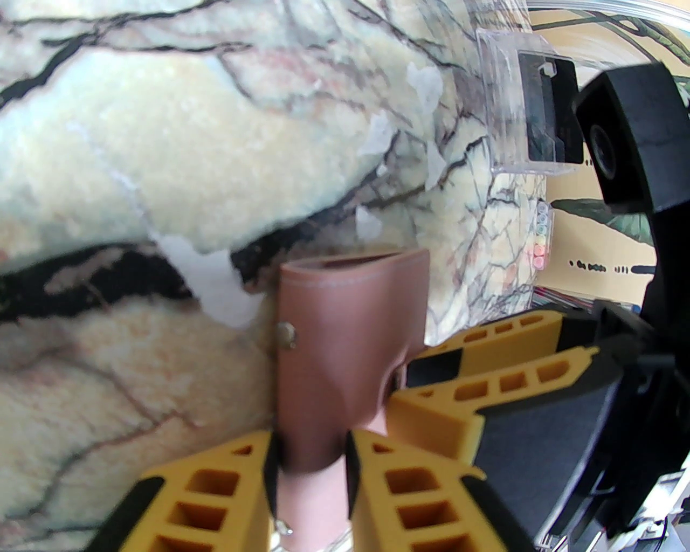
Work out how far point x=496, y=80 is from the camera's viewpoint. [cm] Point x=496, y=80 lies at roughly 21.5 cm from the camera.
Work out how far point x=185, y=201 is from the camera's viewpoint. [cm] Point x=185, y=201 lies at roughly 6.8 cm from the camera.
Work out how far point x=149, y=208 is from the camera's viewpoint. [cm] Point x=149, y=208 lies at roughly 6.2 cm from the camera.
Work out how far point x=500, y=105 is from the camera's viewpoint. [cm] Point x=500, y=105 lies at roughly 22.0 cm from the camera.
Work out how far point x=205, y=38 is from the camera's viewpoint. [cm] Point x=205, y=38 lies at roughly 6.2 cm from the camera.
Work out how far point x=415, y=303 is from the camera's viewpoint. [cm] Point x=415, y=303 lies at roughly 12.1 cm from the camera.
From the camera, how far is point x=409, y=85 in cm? From the viewpoint of this photo, point x=409, y=85 is 12.3 cm away.
